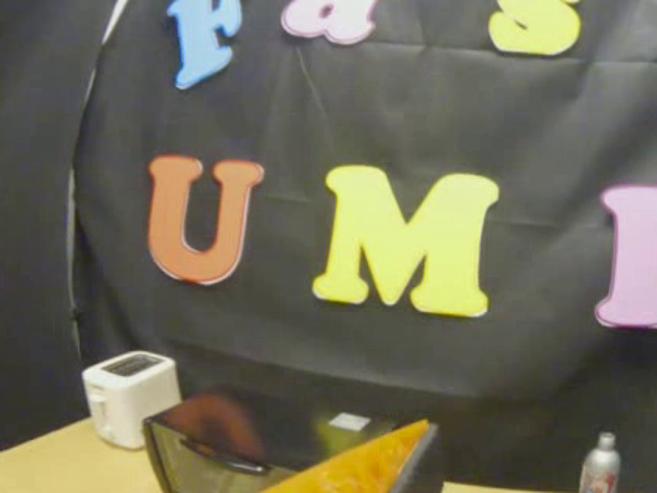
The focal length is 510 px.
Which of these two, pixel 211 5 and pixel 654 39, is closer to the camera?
pixel 654 39

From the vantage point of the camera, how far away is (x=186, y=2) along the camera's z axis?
1090mm

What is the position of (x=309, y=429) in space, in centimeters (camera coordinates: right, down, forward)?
(-5.1, 30.4, 71.4)

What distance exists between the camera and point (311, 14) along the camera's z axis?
105.8 cm

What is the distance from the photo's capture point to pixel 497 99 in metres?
0.920

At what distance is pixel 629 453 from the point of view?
2.394 feet

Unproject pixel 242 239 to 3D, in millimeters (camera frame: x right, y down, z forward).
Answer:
(-183, -15, 1027)

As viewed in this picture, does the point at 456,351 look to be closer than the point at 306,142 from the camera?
Yes

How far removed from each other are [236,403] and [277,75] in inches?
29.41

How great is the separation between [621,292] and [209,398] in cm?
76.1

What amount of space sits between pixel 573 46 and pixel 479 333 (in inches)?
27.56

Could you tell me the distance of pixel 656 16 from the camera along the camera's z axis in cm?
80.6

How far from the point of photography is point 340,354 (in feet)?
3.148

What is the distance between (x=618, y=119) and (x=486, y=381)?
0.623 meters

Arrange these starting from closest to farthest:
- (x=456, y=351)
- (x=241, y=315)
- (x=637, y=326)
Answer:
1. (x=637, y=326)
2. (x=456, y=351)
3. (x=241, y=315)

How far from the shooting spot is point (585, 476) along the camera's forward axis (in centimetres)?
63.8

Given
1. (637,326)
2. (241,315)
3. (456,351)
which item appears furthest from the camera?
(241,315)

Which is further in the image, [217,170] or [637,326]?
[217,170]

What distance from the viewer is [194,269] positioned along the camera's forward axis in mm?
1059

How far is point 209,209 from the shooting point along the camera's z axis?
1066 millimetres

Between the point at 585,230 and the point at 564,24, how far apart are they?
0.530m

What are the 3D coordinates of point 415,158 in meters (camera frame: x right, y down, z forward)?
(0.169, -0.197, 0.969)

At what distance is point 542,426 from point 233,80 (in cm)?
102.9
